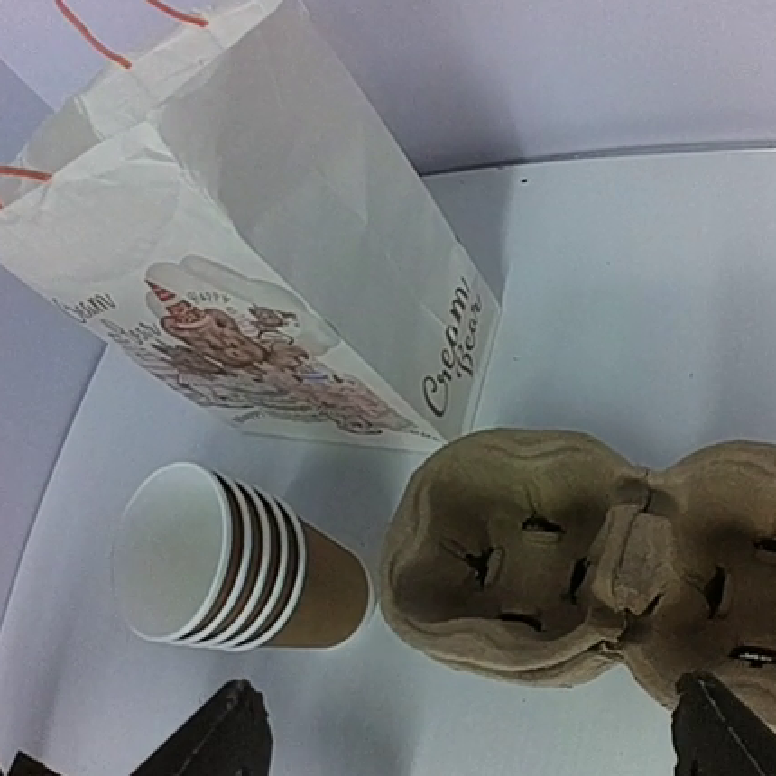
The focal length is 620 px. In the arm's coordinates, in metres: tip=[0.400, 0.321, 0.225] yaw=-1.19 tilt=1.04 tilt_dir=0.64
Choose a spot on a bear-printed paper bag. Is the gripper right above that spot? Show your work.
Bear-printed paper bag: at (230, 221)
Where the gripper would land: (654, 711)
Gap right in the picture ≈ -0.098 m
Gap up in the picture ≈ 0.166 m
Picture right, in the arm's axes = (cos(yaw), sin(yaw)) = (cos(-1.19), sin(-1.19)) = (0.372, -0.928)
Picture up, in the arm's axes = (-sin(yaw), cos(yaw)) = (0.928, 0.372)
Move = gap right × picture right + gap up × picture up = -0.098 × (0.372, -0.928) + 0.166 × (0.928, 0.372) = (0.118, 0.153) m
Goal = tip + move = (0.400, 0.321) + (0.118, 0.153) = (0.518, 0.474) m
Length of the move = √(0.118² + 0.153²) = 0.193 m
Lined up (within 0.02 m)? 0.193 ≥ 0.02, so no
